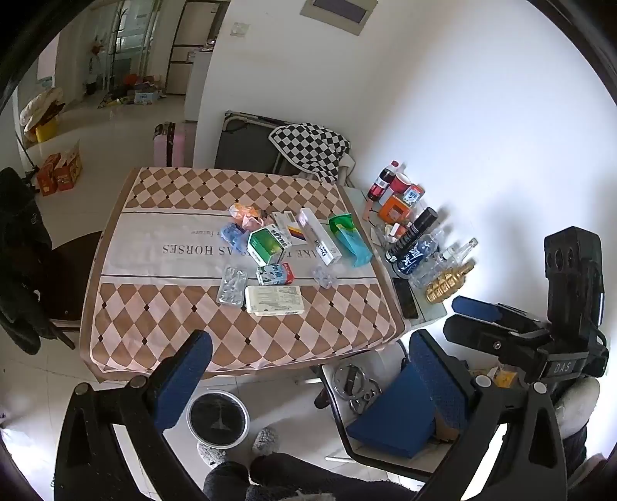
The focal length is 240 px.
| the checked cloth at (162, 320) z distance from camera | 17.2 inches |
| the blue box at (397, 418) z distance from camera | 23.9 inches |
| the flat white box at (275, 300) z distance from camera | 21.9 inches |
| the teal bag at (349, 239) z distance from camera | 29.5 inches |
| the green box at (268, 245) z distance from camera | 22.4 inches |
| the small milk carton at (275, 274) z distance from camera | 22.8 inches |
